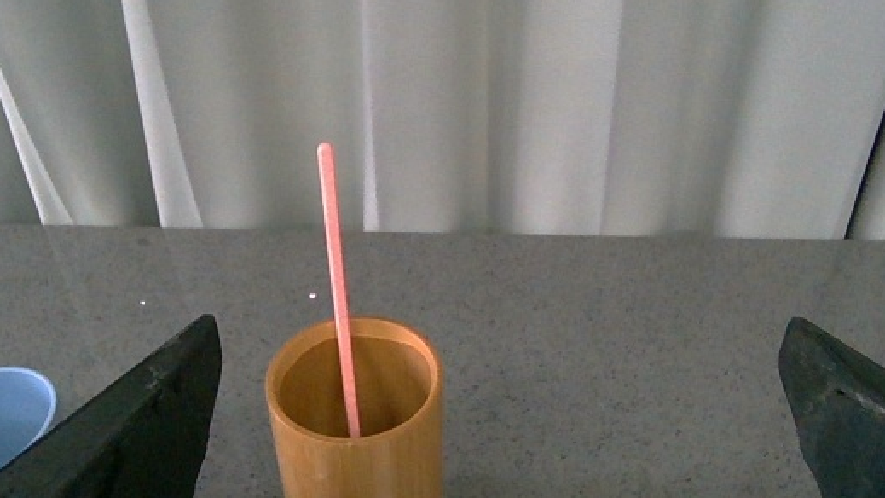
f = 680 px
**Distance from the jaw tips to the cup near (360,497) along the approach axis? A rough figure will do.**
~4 in

**Left or right: where is the cup near (360,497) relative to the jaws?**
left

